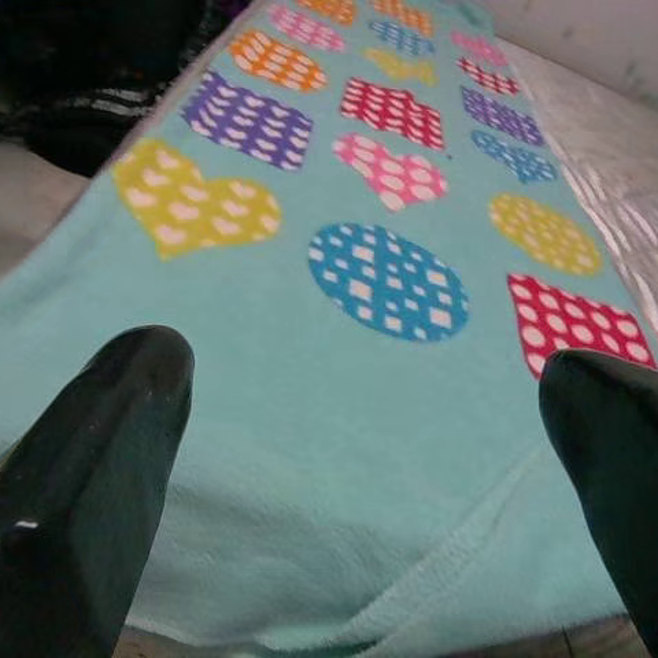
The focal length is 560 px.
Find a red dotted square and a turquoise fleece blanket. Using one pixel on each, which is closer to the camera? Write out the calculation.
Red dotted square: pixel (392, 110), depth ≈ 67.6 cm
Turquoise fleece blanket: pixel (350, 215), depth ≈ 46.7 cm
Comparison: 46.7 < 67.6
Closer to the camera: turquoise fleece blanket
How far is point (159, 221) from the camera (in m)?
0.370
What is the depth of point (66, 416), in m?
0.068
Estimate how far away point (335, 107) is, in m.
0.620
